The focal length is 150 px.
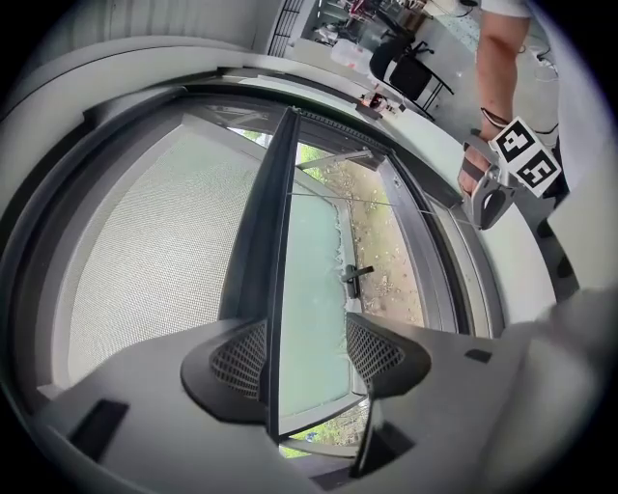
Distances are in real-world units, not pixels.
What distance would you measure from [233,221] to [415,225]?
0.483 m

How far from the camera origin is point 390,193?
0.468 metres

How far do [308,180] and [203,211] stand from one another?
0.432 meters

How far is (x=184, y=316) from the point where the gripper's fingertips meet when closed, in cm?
26.3

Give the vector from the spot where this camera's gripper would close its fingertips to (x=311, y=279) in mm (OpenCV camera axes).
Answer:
(5, 46, 315)

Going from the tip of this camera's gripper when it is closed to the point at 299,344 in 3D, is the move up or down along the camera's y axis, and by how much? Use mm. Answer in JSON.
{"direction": "down", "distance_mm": 193}

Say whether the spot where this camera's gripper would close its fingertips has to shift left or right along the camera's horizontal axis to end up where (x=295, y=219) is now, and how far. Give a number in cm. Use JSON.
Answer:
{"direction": "left", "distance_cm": 4.6}

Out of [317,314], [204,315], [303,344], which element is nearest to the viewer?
[204,315]

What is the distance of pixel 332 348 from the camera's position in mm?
372

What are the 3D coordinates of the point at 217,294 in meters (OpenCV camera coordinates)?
(-0.180, 0.099, 0.260)

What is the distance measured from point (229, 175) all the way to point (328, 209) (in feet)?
1.378

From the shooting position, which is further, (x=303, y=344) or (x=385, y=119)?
(x=385, y=119)

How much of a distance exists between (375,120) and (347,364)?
2.511 meters

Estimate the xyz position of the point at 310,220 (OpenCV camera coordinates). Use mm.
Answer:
(12, -94, 531)

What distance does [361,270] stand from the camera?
1.413 feet

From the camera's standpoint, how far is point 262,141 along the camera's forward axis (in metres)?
0.468

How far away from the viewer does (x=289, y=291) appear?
364 millimetres

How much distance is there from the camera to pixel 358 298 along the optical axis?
47.6 centimetres

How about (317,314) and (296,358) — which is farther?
(317,314)

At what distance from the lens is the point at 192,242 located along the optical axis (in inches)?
10.42

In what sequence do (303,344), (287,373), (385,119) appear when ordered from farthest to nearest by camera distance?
(385,119)
(303,344)
(287,373)

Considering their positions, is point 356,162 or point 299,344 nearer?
point 299,344

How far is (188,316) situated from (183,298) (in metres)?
0.036

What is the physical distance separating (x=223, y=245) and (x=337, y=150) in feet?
1.687

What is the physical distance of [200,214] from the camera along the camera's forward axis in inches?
11.65

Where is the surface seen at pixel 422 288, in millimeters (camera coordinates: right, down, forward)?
(299, 112, 312)

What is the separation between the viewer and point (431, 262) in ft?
0.926
